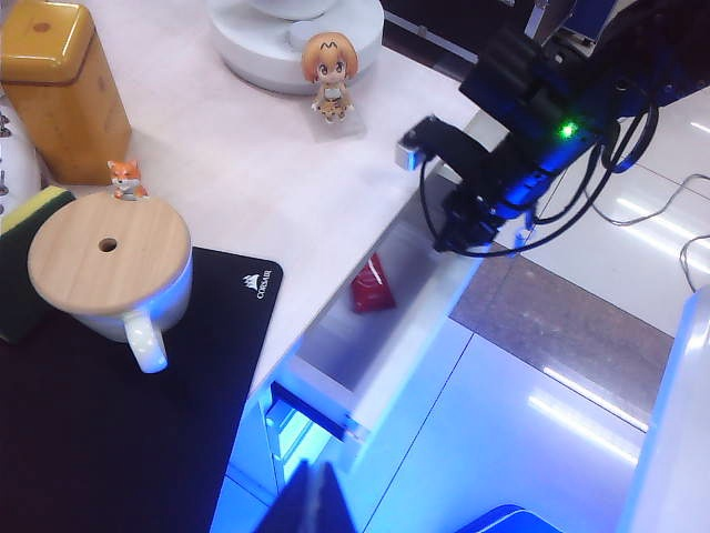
Measured against the claw, the sponge @ (23,308) lies left.
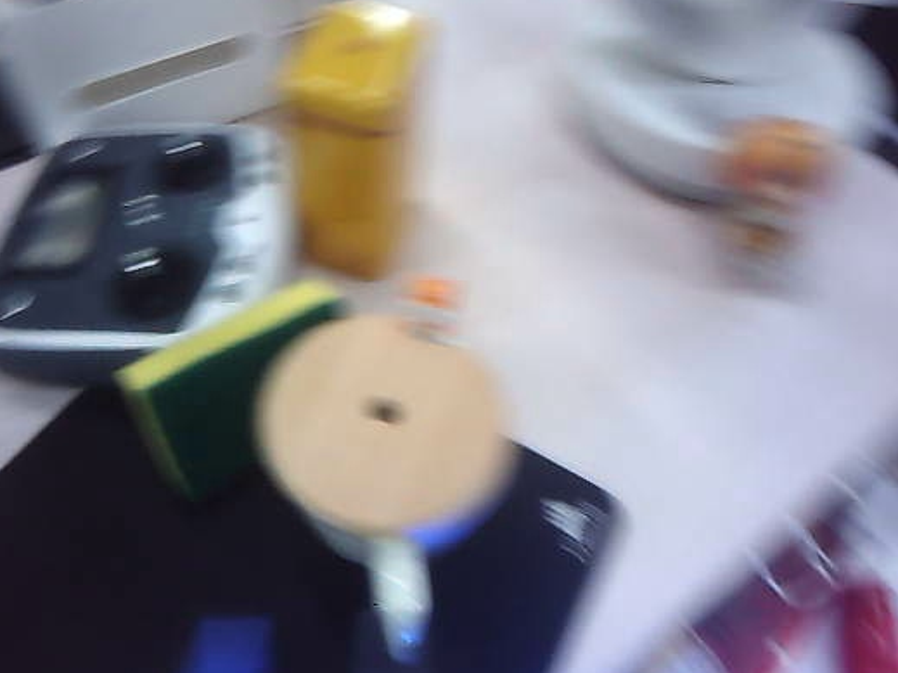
Measured against the claw, the cleaning sponge @ (191,393) lies left.
